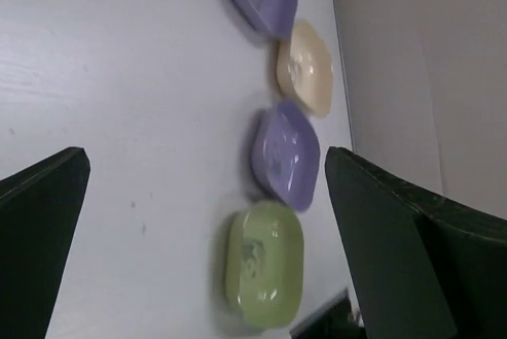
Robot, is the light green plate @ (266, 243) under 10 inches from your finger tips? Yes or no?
no
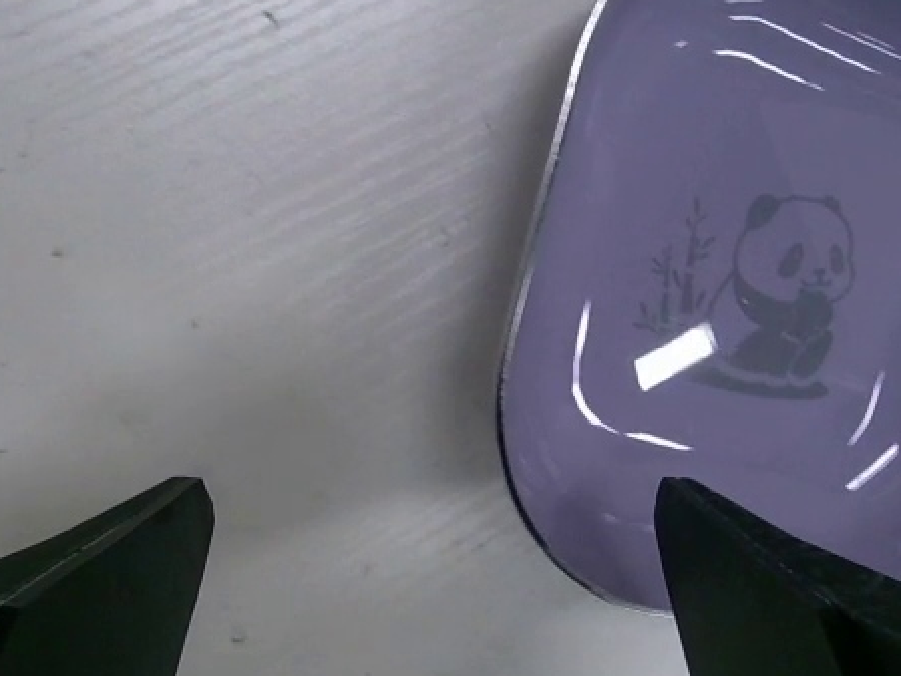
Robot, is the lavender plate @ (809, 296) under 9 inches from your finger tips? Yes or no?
yes
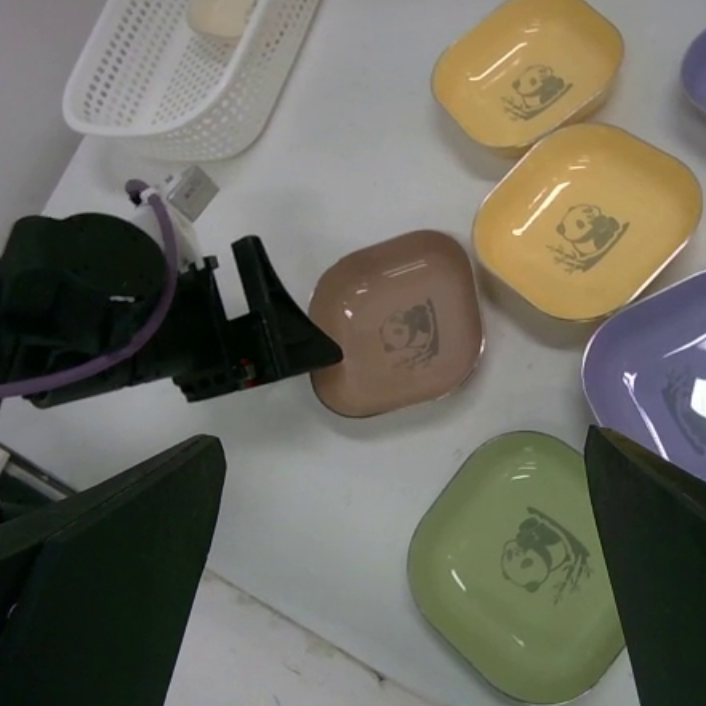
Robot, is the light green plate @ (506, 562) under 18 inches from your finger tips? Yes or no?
yes
